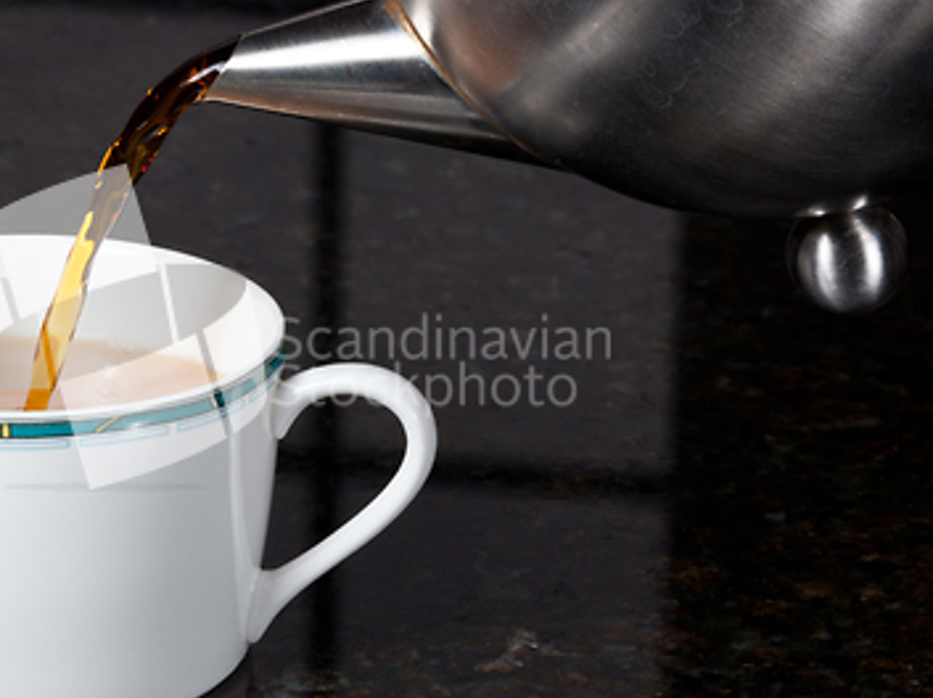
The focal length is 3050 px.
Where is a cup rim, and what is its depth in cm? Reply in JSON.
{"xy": [11, 419], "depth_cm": 47.1}
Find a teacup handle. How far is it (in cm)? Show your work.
Pixel: (371, 514)
Opposite edges: (257, 641), (389, 374)
Span in the image = √((389 − 257)² + (641 − 374)²) = 298 px
Physical span ≈ 5.0 cm
Depth = focal length × physical span ÷ span in the image = 3050 × 5.0 ÷ 298 = 51.2 cm
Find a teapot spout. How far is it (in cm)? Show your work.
Pixel: (358, 77)
Opposite edges: (236, 46), (540, 162)
Span in the image = √((540 − 236)² + (162 − 46)²) = 325 px
Physical span ≈ 5.3 cm
Depth = focal length × physical span ÷ span in the image = 3050 × 5.3 ÷ 325 = 49.7 cm
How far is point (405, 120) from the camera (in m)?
0.50
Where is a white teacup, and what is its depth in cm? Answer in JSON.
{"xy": [40, 495], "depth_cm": 47.6}
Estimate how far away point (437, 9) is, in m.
0.46
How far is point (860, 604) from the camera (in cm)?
54.7
